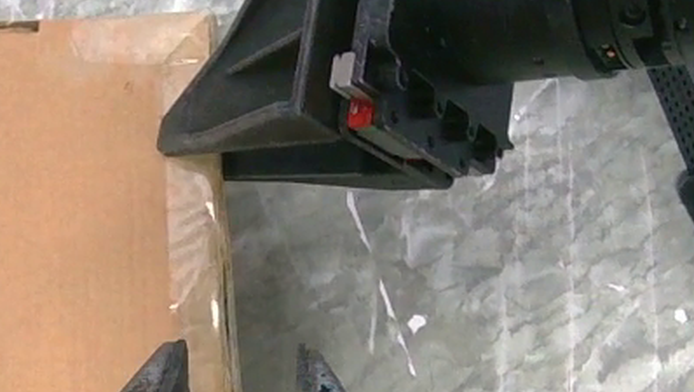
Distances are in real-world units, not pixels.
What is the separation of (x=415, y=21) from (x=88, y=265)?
0.128m

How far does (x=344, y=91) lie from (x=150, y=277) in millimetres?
94

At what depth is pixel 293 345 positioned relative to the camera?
301 millimetres

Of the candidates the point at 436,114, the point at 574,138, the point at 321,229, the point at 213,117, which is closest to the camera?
the point at 436,114

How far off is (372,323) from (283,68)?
125mm

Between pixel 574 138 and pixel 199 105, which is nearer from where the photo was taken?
pixel 199 105

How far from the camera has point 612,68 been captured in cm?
19.8

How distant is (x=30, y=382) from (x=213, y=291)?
0.209ft

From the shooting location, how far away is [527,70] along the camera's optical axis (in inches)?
8.16

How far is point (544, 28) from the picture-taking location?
0.192 metres

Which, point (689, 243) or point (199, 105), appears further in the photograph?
point (689, 243)

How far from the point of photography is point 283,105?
0.209 meters

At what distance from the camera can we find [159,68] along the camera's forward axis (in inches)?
10.52

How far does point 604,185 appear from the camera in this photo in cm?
34.1

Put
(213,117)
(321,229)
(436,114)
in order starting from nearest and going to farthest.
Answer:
(436,114)
(213,117)
(321,229)

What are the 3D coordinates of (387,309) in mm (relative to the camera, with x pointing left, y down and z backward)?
(-16, 47, -310)

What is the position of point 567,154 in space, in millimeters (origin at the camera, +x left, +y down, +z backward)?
(-96, -17, -344)

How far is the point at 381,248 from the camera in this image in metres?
0.319

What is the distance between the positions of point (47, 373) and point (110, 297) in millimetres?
31

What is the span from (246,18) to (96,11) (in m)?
0.138

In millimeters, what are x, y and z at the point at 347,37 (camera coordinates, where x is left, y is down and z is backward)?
(0, -42, -209)

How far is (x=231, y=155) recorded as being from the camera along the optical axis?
0.267 metres
